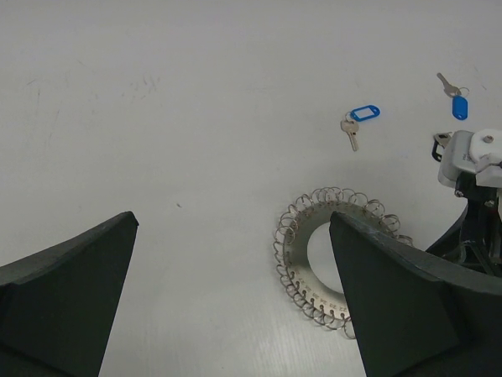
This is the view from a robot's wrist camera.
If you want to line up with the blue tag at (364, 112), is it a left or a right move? right
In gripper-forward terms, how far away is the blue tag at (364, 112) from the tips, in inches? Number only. 11.9
